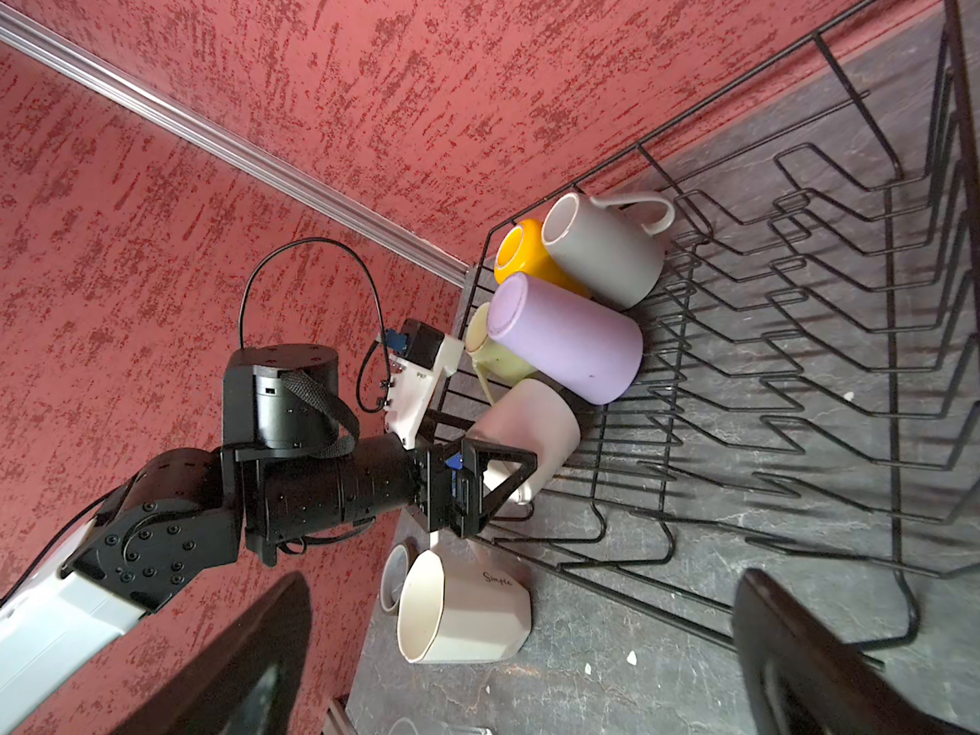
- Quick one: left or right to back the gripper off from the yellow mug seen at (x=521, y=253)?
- left
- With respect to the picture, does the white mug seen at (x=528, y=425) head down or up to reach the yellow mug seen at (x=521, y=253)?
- up
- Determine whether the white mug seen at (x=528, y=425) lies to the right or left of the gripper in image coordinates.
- right
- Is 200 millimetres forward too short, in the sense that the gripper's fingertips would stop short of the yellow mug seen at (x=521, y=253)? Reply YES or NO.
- YES
